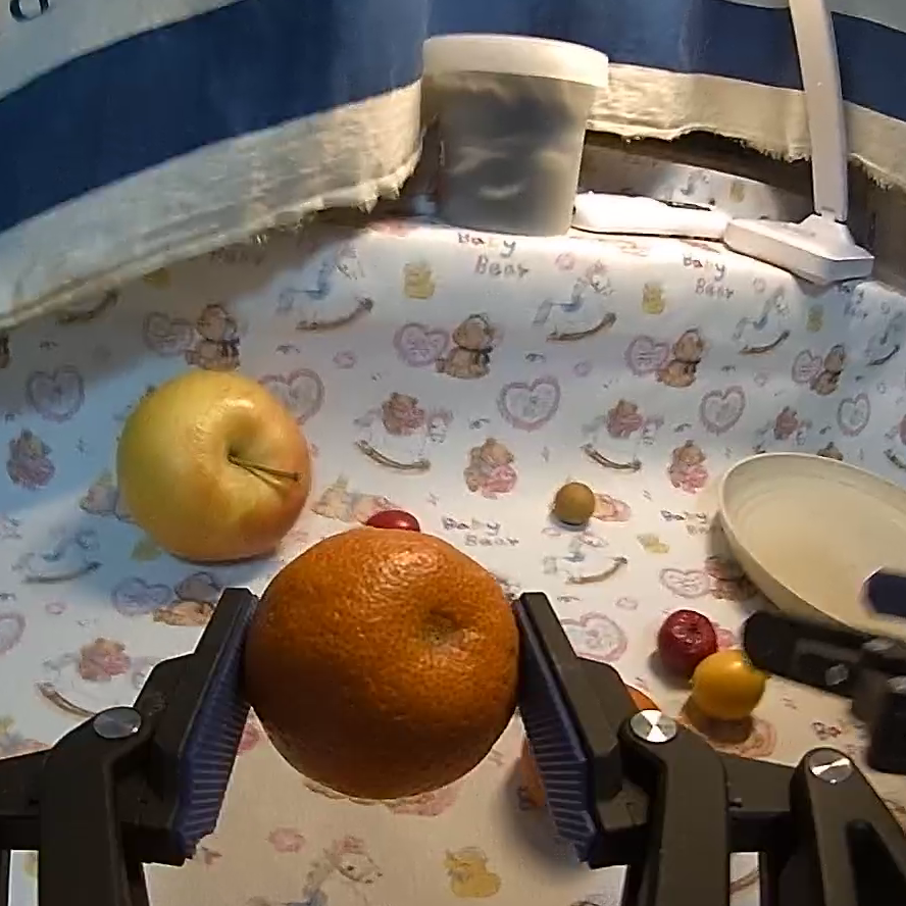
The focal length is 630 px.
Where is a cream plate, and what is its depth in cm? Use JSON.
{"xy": [809, 527], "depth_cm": 31.5}
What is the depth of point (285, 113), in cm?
24.1
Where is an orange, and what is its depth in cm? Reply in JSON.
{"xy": [379, 643], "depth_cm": 9.1}
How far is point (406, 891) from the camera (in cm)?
15.1
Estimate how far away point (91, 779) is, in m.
0.062
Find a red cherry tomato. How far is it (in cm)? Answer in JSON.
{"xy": [685, 634], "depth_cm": 22.6}
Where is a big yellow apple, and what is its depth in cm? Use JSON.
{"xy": [214, 467], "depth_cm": 25.7}
